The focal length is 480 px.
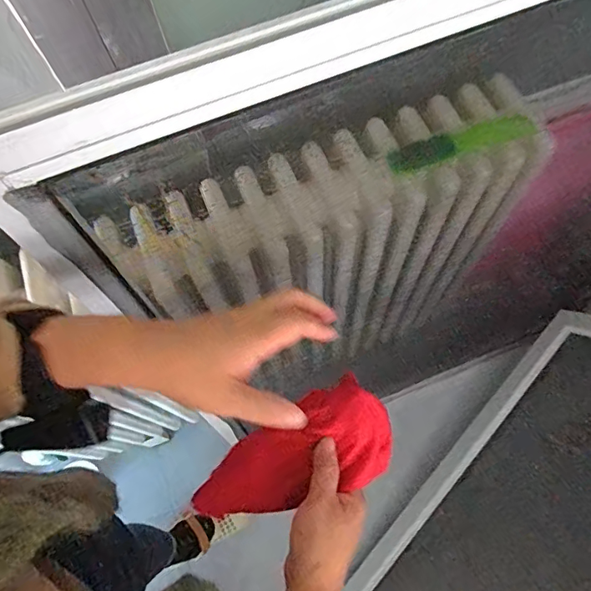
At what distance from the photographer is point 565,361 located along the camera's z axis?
1.144 metres

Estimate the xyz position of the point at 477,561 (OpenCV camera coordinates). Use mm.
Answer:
(406, 592, 1070)

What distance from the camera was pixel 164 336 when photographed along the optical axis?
0.341 metres

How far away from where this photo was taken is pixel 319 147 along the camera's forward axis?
0.608 m

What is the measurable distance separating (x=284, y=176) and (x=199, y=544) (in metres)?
0.897

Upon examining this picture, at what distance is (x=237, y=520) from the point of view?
113.7 centimetres

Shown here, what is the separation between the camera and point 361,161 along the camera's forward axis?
60.5 centimetres

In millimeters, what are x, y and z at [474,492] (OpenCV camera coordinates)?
(426, 467, 1143)

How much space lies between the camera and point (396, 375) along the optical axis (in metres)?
1.179

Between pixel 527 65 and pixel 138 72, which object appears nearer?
pixel 138 72

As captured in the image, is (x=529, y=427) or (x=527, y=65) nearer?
(x=527, y=65)

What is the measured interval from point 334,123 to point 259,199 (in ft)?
0.432

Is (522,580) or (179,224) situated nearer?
(179,224)

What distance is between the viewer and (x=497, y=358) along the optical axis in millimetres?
1224

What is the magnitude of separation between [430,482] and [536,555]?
0.251 m

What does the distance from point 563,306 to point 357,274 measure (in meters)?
0.666

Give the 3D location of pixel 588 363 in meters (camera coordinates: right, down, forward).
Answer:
(0.679, 0.158, 1.116)

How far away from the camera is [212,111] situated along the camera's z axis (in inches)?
13.48

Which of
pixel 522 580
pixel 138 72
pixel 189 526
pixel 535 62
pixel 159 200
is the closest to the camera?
pixel 138 72

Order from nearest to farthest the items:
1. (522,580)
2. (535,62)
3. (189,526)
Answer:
(535,62)
(522,580)
(189,526)

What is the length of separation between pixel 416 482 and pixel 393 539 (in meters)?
0.141

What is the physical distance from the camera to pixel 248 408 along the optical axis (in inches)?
13.01

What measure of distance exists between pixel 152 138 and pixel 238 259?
10.97 inches
